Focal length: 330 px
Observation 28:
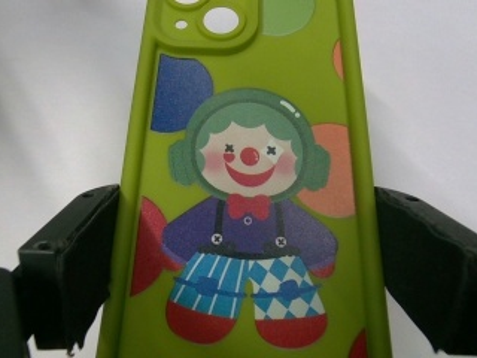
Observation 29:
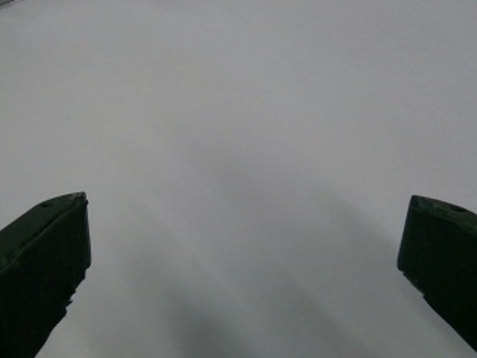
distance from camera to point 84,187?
Somewhere near 15.6 cm.
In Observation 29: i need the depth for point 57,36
Maybe 23.3 cm.
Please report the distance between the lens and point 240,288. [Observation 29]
It's roughly 13.0 cm from the lens.
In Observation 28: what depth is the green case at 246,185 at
I'd say 8.3 cm.
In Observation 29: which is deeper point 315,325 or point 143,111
Point 143,111 is more distant.
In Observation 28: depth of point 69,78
Roughly 17.7 cm.
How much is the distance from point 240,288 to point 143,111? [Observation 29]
11.7 cm or so.
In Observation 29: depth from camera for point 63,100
19.3 cm or so.
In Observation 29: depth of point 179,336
Somewhere near 11.9 cm.
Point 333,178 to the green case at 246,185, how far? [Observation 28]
Best guess: 2.2 cm.
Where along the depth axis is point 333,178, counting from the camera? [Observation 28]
Close to 8.5 cm.
